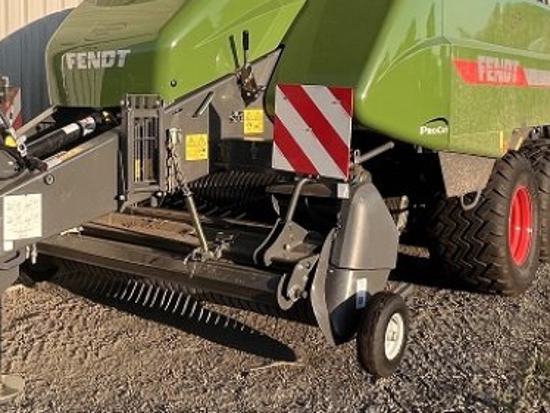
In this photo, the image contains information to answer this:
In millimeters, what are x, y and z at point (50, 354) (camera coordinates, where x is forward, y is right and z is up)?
(4042, -1173, -770)

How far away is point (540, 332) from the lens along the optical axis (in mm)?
4652

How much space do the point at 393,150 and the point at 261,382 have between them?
172 centimetres

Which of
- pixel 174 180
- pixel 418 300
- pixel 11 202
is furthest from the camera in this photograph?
pixel 418 300

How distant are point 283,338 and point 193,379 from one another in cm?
71

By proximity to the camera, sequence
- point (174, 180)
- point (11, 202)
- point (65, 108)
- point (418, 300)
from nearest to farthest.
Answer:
point (11, 202) < point (174, 180) < point (65, 108) < point (418, 300)

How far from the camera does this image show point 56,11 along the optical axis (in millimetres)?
6037

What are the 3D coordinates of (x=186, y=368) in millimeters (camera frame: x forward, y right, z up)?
(3933, -451, -799)

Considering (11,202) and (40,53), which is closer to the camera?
(11,202)

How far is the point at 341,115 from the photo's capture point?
3578 millimetres

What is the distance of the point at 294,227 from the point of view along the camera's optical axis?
376 cm

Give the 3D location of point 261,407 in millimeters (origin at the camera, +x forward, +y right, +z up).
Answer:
(3533, -70, -880)

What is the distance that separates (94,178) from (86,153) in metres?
0.13

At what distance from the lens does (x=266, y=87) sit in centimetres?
405

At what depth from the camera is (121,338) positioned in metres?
4.29

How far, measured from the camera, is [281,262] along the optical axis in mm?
3555

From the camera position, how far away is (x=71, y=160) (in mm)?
3263

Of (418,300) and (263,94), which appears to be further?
(418,300)

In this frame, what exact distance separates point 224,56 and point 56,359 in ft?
5.82

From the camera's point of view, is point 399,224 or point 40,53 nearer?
point 399,224

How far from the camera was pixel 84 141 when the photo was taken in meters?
3.63

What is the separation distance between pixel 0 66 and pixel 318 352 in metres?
3.26

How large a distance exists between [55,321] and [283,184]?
1.60m
